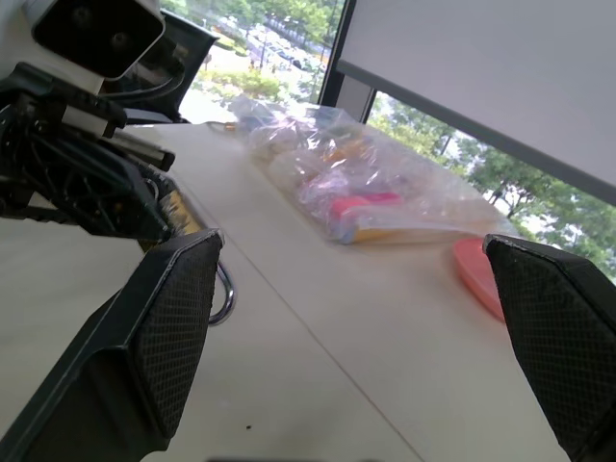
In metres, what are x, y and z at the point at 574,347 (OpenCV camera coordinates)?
(0.049, 0.021, 0.067)

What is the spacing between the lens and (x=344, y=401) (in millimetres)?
288

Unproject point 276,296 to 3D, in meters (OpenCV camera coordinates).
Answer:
(-0.025, 0.064, 0.370)

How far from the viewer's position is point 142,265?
2.90 inches

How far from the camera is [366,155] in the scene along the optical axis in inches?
23.54

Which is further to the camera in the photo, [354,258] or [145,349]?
[354,258]

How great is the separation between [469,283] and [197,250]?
43.9 centimetres

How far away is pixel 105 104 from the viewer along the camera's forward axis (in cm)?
16.2

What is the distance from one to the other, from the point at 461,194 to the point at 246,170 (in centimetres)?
32.0

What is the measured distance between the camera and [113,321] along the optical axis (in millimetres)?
61

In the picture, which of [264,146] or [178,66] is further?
[264,146]

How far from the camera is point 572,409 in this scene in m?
0.067

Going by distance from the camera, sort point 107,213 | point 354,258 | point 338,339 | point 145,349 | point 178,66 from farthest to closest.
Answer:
1. point 354,258
2. point 338,339
3. point 178,66
4. point 107,213
5. point 145,349

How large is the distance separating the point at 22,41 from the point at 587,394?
0.192 m

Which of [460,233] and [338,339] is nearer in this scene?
[338,339]

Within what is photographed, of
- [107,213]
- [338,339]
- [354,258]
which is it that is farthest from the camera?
[354,258]

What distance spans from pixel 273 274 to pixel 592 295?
0.345 meters

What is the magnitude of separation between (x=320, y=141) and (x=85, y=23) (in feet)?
1.621

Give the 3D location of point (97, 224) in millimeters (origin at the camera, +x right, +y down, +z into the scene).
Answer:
(-72, -2, 132)

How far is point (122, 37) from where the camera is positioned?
0.488 ft

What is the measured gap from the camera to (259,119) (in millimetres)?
624

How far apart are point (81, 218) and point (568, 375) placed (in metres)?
0.147

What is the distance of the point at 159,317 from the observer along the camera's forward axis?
0.066 meters
